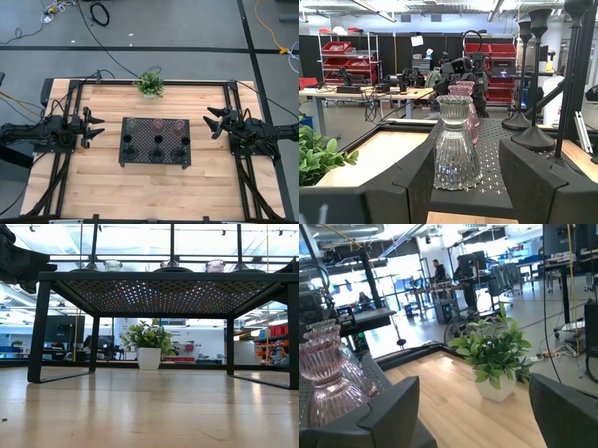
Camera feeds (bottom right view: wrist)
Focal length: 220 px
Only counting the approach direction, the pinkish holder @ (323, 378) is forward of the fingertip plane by 6.0 cm.
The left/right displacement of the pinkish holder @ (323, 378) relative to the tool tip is 11.4 cm to the left.
